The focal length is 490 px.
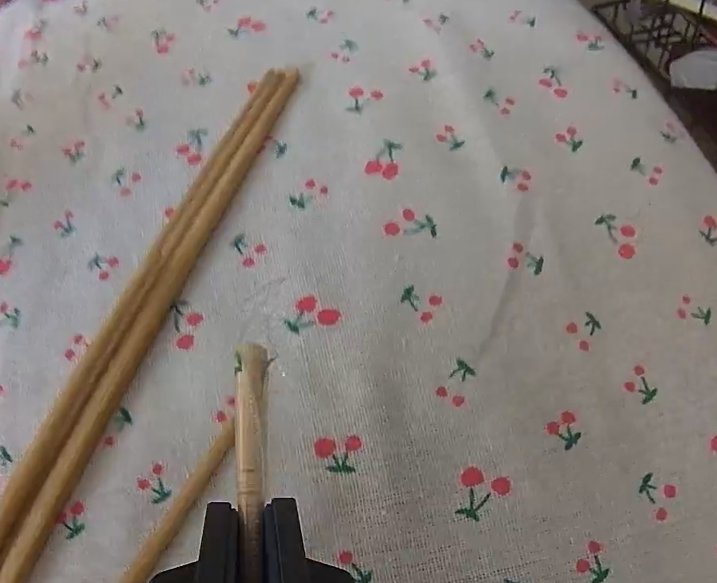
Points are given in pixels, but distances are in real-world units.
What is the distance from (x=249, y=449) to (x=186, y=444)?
5.4 cm

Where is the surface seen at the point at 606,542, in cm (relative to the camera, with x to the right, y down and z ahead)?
(7.3, 6.7, 14.6)

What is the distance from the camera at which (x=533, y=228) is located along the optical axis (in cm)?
19.8

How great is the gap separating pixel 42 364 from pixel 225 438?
0.241 ft

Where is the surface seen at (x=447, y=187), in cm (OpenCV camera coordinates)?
(3.2, -3.7, 20.9)

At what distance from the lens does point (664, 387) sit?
16.7 centimetres

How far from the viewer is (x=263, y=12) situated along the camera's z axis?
26.4 centimetres

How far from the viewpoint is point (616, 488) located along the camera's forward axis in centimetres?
15.4

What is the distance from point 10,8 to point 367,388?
322 millimetres

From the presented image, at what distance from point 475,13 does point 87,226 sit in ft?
0.65

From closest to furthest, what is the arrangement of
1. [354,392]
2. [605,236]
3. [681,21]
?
[354,392] → [605,236] → [681,21]

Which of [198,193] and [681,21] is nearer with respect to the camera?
[198,193]

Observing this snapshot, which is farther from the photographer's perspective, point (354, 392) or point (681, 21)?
point (681, 21)

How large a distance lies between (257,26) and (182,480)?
8.14 inches

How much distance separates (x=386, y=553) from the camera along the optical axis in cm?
15.0

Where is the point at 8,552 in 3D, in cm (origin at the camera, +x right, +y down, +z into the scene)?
(-10.7, 8.1, 14.8)

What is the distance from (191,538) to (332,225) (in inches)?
4.41

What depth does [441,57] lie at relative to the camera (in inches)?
9.54

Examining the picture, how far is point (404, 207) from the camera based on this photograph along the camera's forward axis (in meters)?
0.20

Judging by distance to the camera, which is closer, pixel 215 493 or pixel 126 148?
pixel 215 493

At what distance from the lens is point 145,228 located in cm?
20.7

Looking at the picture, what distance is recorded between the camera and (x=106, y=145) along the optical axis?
0.23m

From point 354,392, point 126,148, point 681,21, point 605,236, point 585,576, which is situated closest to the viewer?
point 585,576
